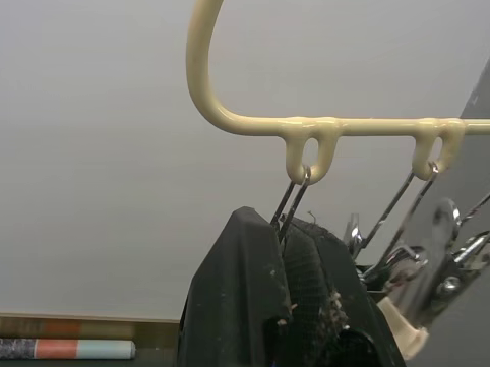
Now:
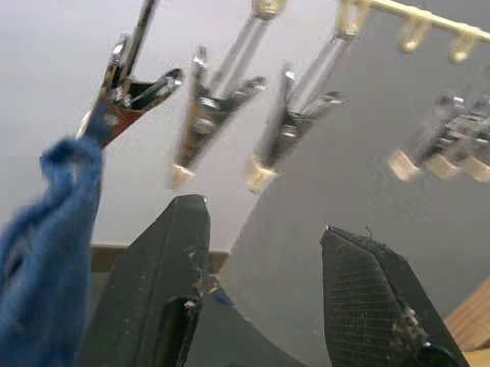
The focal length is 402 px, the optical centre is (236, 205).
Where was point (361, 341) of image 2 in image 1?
on the gripper
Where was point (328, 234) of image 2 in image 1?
on the gripper
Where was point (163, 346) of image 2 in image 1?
on the gripper
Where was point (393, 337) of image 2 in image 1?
on the gripper
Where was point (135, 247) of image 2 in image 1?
on the gripper
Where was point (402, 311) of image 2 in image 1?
on the gripper
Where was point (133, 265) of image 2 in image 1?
on the gripper
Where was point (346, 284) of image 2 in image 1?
on the gripper
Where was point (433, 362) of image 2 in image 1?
on the gripper
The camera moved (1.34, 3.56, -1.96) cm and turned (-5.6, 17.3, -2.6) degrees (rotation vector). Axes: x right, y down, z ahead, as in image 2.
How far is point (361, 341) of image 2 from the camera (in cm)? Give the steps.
Match in image 1: it moves with the camera, so can't triangulate
Depth ~ 7.4 cm
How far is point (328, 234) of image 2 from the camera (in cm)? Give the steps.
Match in image 1: it moves with the camera, so can't triangulate
Depth ~ 9.9 cm
